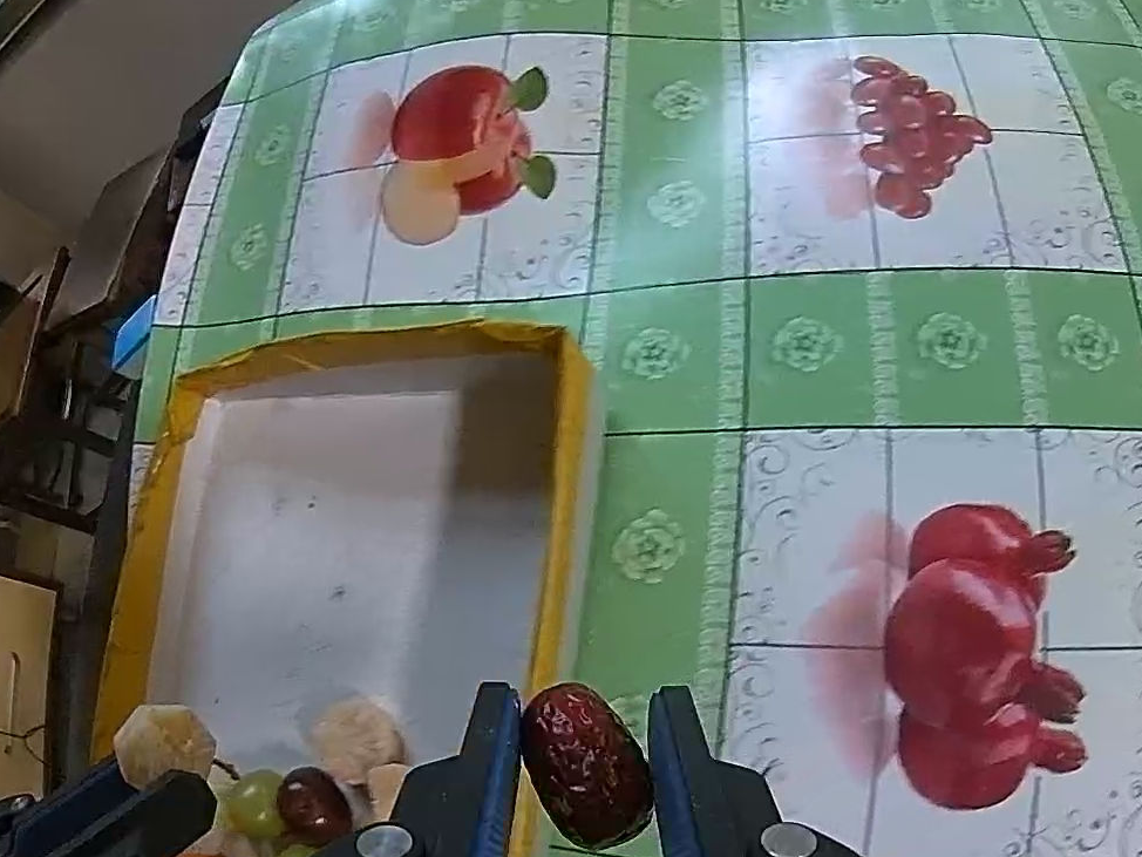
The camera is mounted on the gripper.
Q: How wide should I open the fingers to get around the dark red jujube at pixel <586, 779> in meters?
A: 0.018
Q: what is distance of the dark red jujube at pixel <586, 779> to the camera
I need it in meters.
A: 0.107
